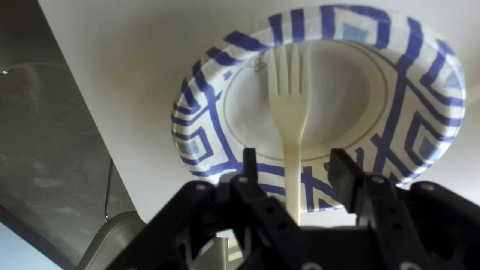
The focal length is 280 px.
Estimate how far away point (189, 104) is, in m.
0.129
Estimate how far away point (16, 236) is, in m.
1.982
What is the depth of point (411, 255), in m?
0.072
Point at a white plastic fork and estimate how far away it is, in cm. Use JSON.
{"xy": [289, 91], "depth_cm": 16.2}
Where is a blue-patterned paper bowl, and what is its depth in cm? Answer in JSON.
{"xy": [400, 133], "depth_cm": 16.3}
